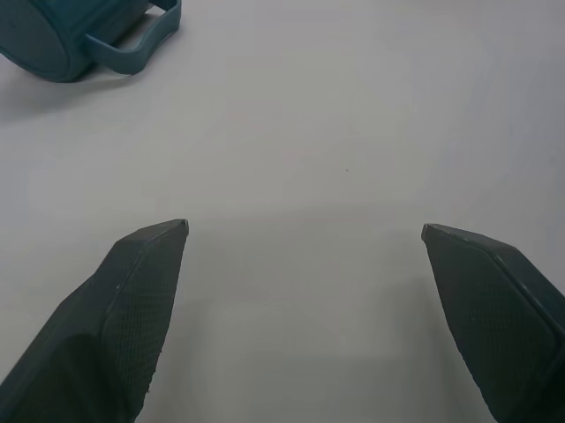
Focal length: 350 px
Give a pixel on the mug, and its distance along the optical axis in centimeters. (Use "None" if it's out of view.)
(84, 37), 18 centimetres

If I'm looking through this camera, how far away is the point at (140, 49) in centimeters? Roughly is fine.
19 centimetres from the camera.

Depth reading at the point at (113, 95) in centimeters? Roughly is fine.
The depth is 18 centimetres.

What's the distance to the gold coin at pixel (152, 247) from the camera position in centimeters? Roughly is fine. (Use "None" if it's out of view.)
None

